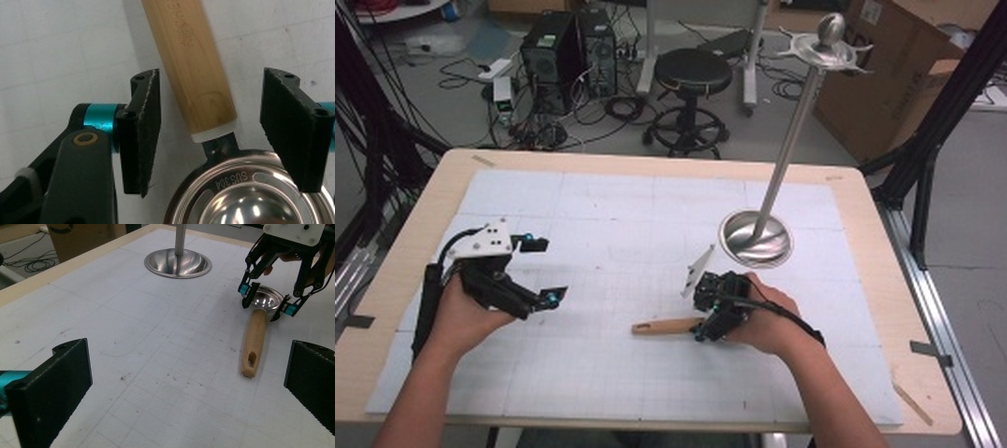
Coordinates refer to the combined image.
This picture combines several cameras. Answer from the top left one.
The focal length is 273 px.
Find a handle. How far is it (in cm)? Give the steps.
Pixel: (181, 24)
Edges: (154, 39), (207, 21)
Span in pixels = √((207 - 154)² + (39 - 21)²) = 56 px
Actual span ≈ 2.3 cm
Distance = focal length × actual span / span in pixels = 273 × 2.3 / 56 = 11.2 cm
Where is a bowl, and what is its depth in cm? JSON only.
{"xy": [244, 205], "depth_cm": 9.9}
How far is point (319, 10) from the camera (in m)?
0.127
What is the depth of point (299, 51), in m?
0.127
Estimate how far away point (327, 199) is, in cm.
9.6
